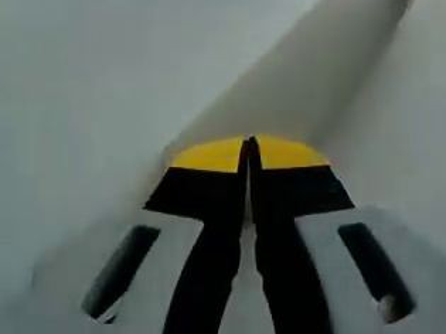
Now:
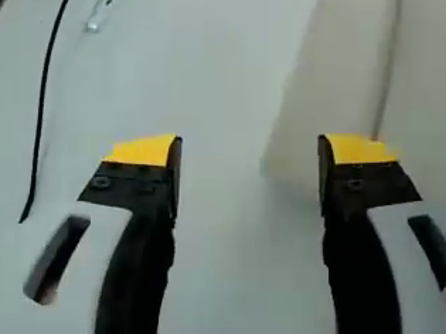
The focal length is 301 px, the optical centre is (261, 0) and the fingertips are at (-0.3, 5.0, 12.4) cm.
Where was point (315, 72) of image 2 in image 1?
[274, 82]
